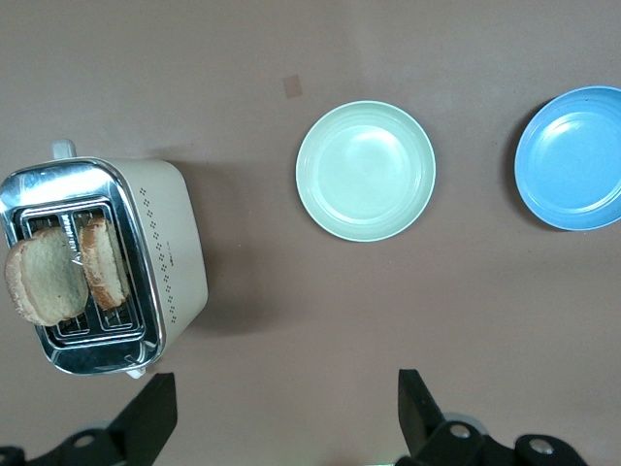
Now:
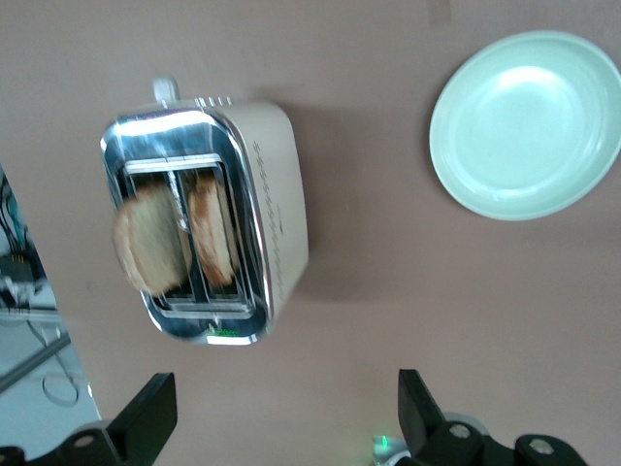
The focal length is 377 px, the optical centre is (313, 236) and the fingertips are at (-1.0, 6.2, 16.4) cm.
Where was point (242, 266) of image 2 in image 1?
[132, 293]
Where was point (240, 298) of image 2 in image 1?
[132, 324]
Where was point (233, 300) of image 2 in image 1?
[126, 327]
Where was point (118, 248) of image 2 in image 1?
[10, 281]
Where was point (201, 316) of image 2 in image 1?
[95, 344]
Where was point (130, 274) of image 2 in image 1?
[21, 305]
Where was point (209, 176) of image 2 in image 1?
[99, 215]
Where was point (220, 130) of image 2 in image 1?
[106, 175]
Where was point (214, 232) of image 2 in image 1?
[103, 260]
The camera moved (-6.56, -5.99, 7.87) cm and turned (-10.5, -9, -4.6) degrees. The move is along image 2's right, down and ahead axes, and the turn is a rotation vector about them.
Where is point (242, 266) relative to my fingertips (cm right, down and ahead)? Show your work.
Match in image 1: (132, 293)
Lens distortion: small
With the camera's turn undone = (132, 293) rotated by (10.5, 9, 4.6) degrees = (200, 211)
Disparity in y = 211 - 266 = -55 px
Pixels from centre = 211 - 236 = -25 px
Depth = (focal length * move down - pixels from centre * move ahead) / disparity = (377 * (-5.99) - (-25) * 7.87) / (-55) = (-2258.23 - (-196.75)) / (-55) = -2061.48 / (-55) = 37.5 cm
Right of the camera = (x - centre x) * depth / focal length = (242 - 313) * 37.5 / 377 = -7.1 cm
Down from the camera = (y - centre y) * depth / focal length = (266 - 236) * 37.5 / 377 = 3.0 cm
Offset = (right, down, depth) - fingertips = (-7.1, 3.0, 37.5) - (-1.0, 6.2, 16.4) = (-6.1, -3.2, 21.1) cm
Is that point where the fingertips would close? no
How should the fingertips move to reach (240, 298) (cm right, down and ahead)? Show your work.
Match in image 1: (132, 324)
Lens distortion: small
With the camera's turn undone = (132, 324) rotated by (10.5, 9, 4.6) degrees = (200, 239)
Disparity in y = 239 - 298 = -59 px
Pixels from centre = 239 - 236 = 3 px
Depth = (focal length * move down - pixels from centre * move ahead) / disparity = (377 * (-5.99) - 3 * 7.87) / (-59) = (-2258.23 - 23.61) / (-59) = -2281.84 / (-59) = 38.7 cm
Right of the camera = (x - centre x) * depth / focal length = (240 - 313) * 38.7 / 377 = -7.5 cm
Down from the camera = (y - centre y) * depth / focal length = (298 - 236) * 38.7 / 377 = 6.4 cm
Offset = (right, down, depth) - fingertips = (-7.5, 6.4, 38.7) - (-1.0, 6.2, 16.4) = (-6.5, 0.2, 22.3) cm
Is that point where the fingertips would close? no
